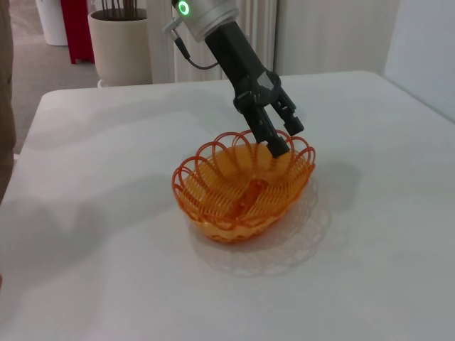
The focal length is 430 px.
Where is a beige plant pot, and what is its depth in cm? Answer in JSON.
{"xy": [121, 42], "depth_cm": 174.3}
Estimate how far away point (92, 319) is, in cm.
32.0
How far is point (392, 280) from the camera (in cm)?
35.4
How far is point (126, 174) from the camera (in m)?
0.49
